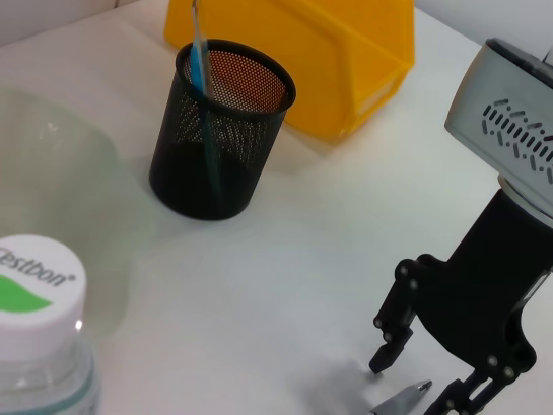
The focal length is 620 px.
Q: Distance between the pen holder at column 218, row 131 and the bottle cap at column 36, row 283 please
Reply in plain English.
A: Estimated: 8.7 inches.
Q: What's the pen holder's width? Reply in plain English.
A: 3.0 inches or so.
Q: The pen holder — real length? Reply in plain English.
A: Around 5.1 inches, longest side.
